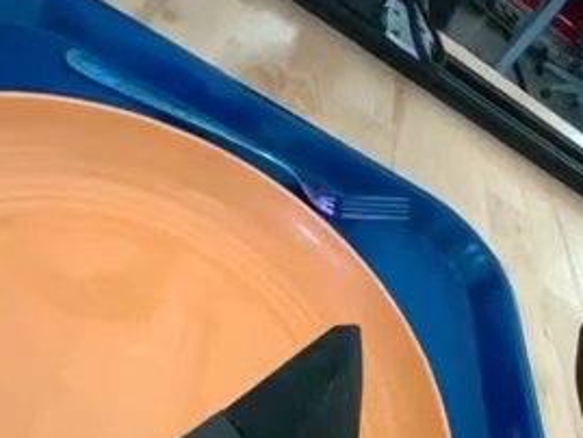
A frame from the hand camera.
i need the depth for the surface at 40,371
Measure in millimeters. Roughly 242 millimeters
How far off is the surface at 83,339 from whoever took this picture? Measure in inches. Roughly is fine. Roughly 10 inches
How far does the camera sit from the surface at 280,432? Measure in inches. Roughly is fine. Roughly 3 inches
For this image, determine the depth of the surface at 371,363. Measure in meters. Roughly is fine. Roughly 0.30 meters
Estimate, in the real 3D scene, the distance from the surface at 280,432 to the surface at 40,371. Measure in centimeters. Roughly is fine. Roughly 19 centimeters
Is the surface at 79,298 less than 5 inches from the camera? No
